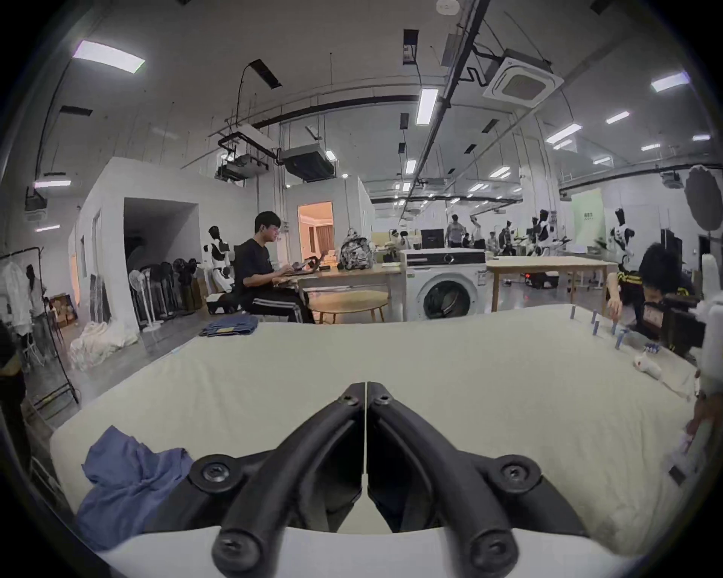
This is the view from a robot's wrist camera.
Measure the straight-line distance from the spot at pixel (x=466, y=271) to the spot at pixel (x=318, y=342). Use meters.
Around 1.10 m, point to point.
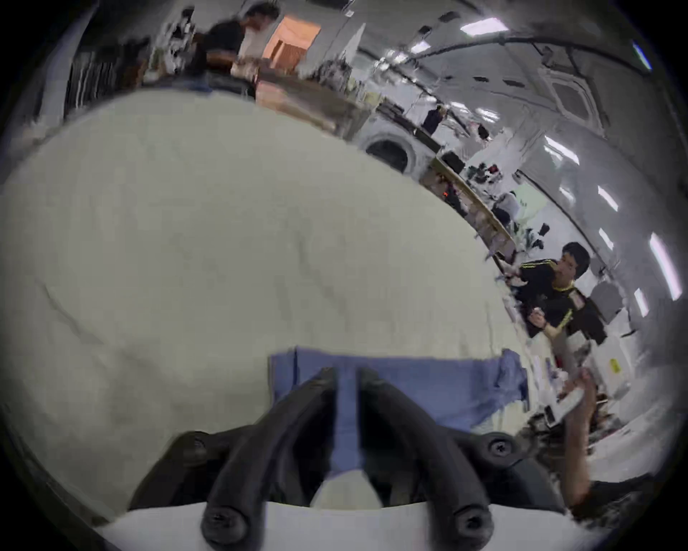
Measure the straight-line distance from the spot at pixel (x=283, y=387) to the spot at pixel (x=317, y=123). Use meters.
Around 1.71 m, point to point.
